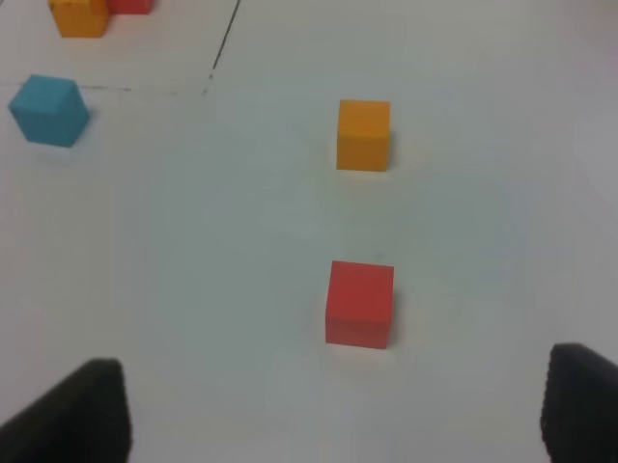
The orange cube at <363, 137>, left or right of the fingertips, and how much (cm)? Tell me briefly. Close to 3.6cm right.
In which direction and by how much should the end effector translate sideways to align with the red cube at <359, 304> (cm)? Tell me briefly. Something like 2.6cm right.
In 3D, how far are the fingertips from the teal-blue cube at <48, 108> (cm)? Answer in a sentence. The teal-blue cube at <48, 108> is 38.4cm away.
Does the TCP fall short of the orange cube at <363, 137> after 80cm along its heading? No
